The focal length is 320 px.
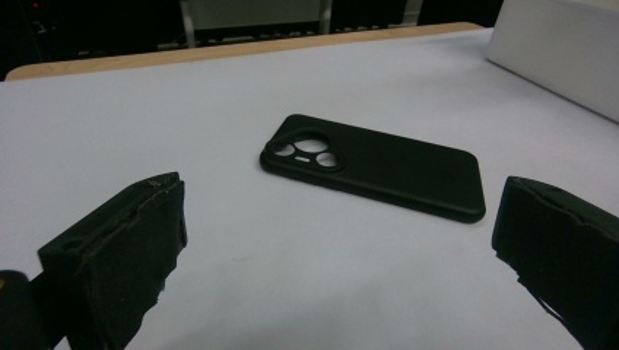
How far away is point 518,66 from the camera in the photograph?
40.8cm

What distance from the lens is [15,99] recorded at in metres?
0.292

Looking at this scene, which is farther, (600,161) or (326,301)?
(600,161)

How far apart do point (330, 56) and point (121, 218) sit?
1.325ft

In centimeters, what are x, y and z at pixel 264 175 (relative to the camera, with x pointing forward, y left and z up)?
(23.7, 3.3, 0.0)

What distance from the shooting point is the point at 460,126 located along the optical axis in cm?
31.1

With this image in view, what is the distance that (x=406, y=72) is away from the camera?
1.322 ft

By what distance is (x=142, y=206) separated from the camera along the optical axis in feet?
0.230

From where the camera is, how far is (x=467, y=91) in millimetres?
373

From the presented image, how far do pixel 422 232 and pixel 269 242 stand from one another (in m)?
0.099

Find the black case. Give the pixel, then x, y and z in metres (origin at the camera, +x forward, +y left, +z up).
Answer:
(375, 164), at (0.240, -0.050, 0.009)

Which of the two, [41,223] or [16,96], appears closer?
[41,223]

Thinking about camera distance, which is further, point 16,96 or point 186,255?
point 16,96

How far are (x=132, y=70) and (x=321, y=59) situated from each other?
0.749ft

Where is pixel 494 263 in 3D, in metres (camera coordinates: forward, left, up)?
(0.192, -0.113, -0.054)

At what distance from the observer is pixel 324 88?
0.353 metres

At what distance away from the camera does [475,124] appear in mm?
316

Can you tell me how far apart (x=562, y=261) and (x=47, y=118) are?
0.357 m
